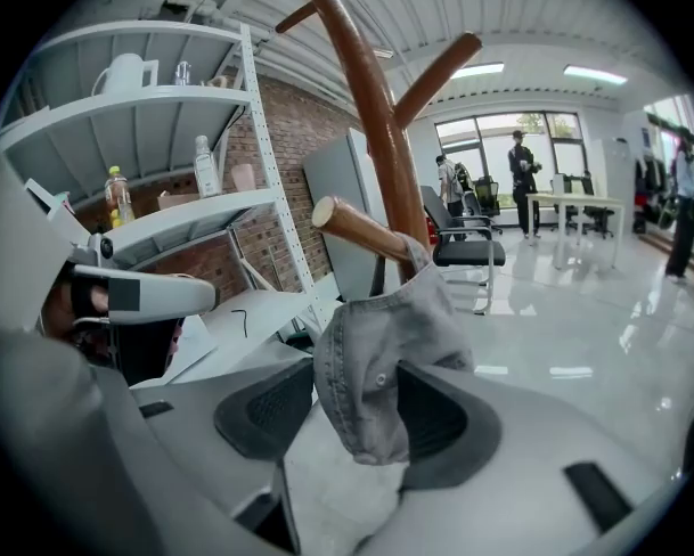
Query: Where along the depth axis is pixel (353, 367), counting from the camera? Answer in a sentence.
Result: Measured from the camera, pixel (353, 367) is 0.10 meters away.
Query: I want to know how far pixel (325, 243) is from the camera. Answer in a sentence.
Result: Pixel (325, 243) appears at a camera distance of 1.72 meters.
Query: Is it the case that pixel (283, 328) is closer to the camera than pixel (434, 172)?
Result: Yes.
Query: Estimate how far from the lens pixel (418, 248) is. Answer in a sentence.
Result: From the lens, pixel (418, 248) is about 0.12 meters away.
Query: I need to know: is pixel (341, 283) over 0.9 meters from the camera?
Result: Yes.
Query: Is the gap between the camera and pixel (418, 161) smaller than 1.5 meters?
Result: No.
